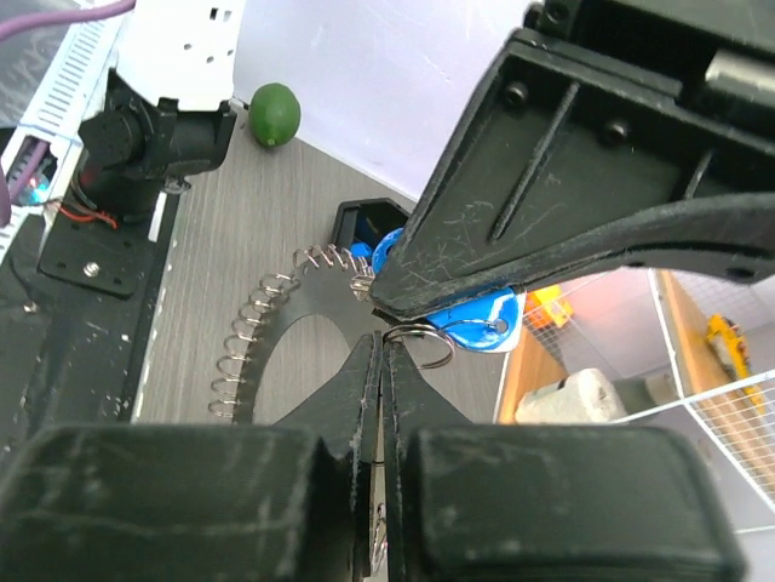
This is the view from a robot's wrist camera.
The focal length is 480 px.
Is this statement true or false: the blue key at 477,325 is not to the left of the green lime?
True

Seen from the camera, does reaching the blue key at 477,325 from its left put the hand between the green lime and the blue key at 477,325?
Yes

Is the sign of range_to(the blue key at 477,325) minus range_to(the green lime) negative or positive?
Negative

